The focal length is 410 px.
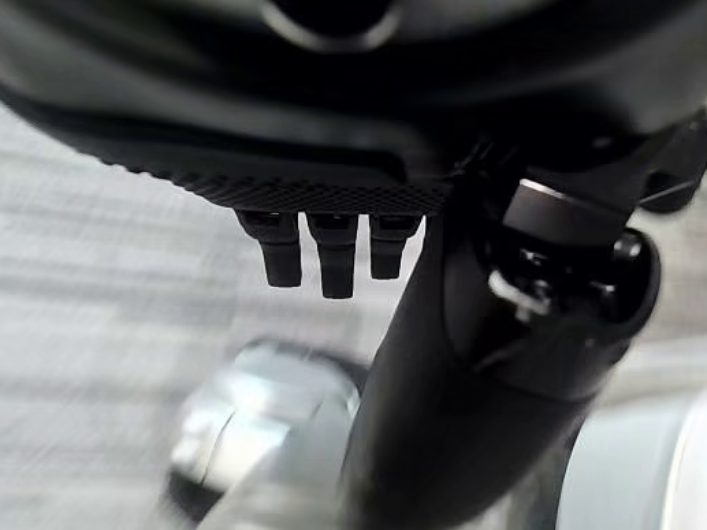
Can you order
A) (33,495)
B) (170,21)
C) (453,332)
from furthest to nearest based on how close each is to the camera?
1. (33,495)
2. (453,332)
3. (170,21)

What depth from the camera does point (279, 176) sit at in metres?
0.070

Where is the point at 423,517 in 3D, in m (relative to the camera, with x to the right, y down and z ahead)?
(0.015, 0.056, 0.088)

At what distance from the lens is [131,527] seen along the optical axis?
0.501 metres

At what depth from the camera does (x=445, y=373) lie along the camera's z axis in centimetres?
7.4

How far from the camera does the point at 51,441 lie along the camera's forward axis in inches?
20.16

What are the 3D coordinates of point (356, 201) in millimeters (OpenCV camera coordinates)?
(1, -12, 79)

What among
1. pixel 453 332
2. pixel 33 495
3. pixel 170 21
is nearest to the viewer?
pixel 170 21

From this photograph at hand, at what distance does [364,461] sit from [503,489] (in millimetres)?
33

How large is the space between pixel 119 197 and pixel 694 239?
950 millimetres

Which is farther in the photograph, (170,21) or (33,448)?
(33,448)

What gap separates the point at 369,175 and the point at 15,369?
2.067ft

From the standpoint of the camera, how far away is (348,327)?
0.578 m

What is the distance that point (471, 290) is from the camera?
66 millimetres

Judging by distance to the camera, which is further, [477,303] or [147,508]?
[147,508]

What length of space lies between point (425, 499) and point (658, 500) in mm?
384

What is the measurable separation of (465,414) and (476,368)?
0.037 feet

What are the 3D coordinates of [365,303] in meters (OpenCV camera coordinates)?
(0.018, 0.056, 0.589)

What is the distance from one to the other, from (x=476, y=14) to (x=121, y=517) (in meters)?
0.633

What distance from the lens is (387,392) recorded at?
0.300ft

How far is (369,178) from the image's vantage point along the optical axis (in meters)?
0.067

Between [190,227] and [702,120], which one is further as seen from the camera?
[190,227]

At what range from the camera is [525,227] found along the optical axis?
6.3 centimetres
